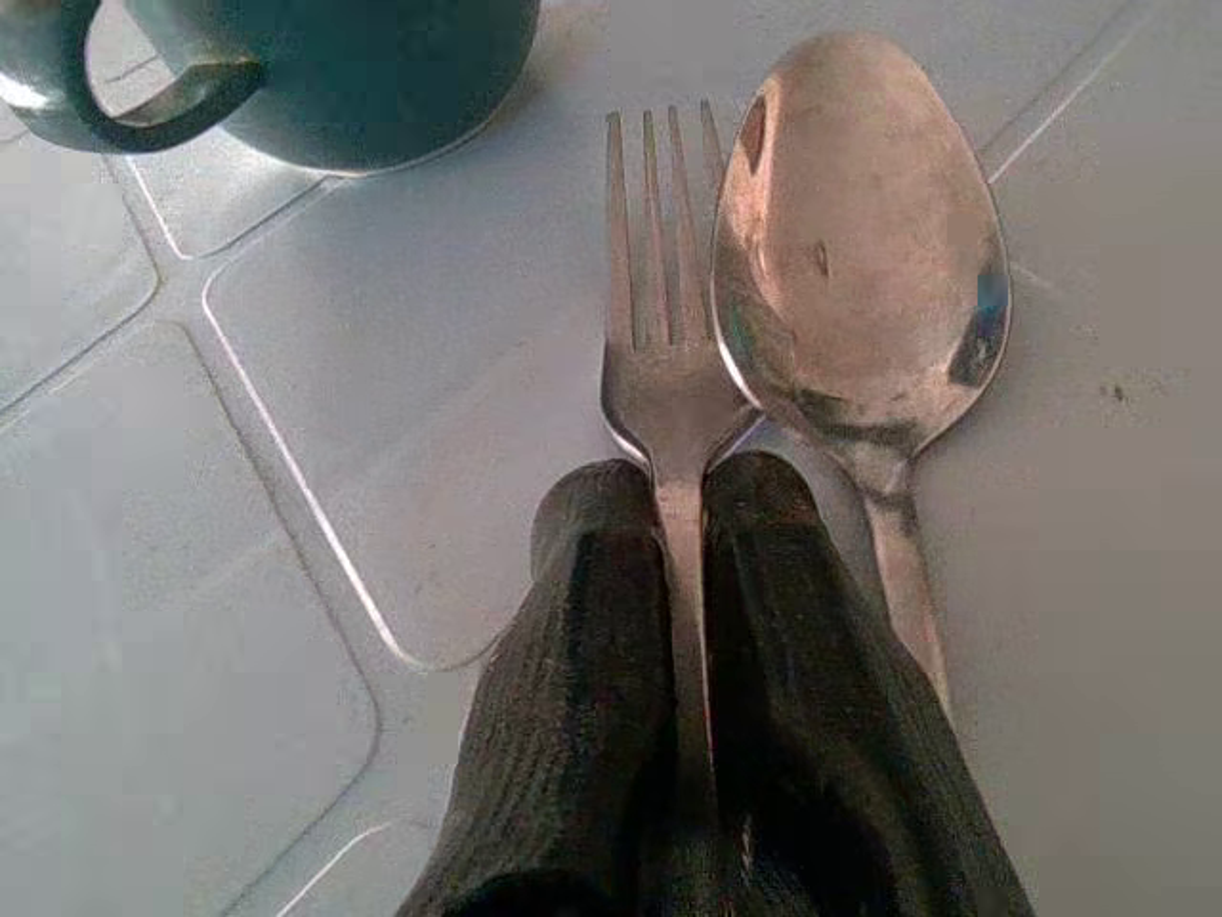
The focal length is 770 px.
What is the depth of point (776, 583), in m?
0.071
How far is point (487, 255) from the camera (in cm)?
13.5
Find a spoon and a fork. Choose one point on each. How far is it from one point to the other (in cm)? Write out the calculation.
Spoon: pixel (863, 276), depth ≈ 10.8 cm
Fork: pixel (673, 402), depth ≈ 11.0 cm
Gap in the image plane ≈ 3.2 cm
Depth gap = 11.0 - 10.8 = 0.2 cm
Total distance = √(gap in the image plane² + depth gap²) = √(3.2² + 0.2²) = 3.2 cm
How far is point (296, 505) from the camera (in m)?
0.116
